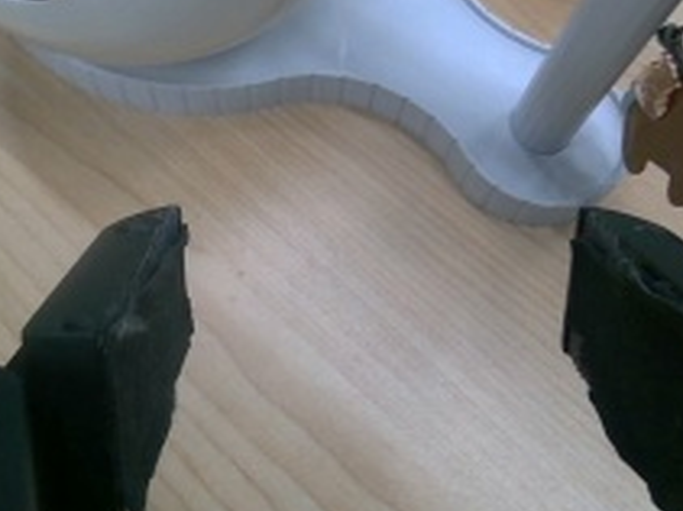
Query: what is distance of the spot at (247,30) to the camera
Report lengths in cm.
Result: 18.4 cm.
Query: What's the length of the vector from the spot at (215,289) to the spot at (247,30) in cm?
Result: 7.6 cm.
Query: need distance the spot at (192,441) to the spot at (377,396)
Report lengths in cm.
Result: 5.3 cm.
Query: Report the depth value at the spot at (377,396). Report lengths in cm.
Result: 20.4 cm.
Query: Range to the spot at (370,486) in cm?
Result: 19.7 cm.
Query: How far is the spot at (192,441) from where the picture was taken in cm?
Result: 19.7 cm.
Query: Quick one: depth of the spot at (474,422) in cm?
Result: 20.4 cm.
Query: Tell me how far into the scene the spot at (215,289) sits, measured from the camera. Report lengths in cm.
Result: 21.1 cm.
